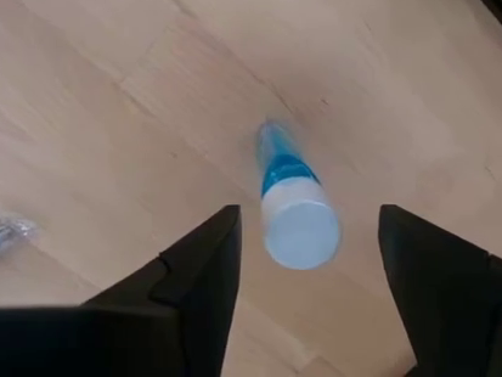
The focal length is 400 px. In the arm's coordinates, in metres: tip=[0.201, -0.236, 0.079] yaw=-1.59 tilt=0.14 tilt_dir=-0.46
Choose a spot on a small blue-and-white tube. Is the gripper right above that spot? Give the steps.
Small blue-and-white tube: at (292, 207)
Going straight down, the gripper lands at: (314, 217)
Offset right in the picture ≈ -0.006 m
Offset up in the picture ≈ 0.003 m
Picture right, in the arm's axes = (cos(yaw), sin(yaw)) = (cos(-1.59), sin(-1.59)) = (-0.019, -1.000)
Picture up, in the arm's axes = (-sin(yaw), cos(yaw)) = (1.000, -0.019)
Move = offset right * picture right + offset up * picture up = -0.006 * (-0.019, -1.000) + 0.003 * (1.000, -0.019) = (0.003, 0.006) m
Goal = tip + move = (0.201, -0.236) + (0.003, 0.006) = (0.204, -0.230) m
Distance to move = sqrt(0.003^2 + 0.006^2) = 0.007 m
Lined up (within 0.02 m)? 0.007 < 0.02, so yes
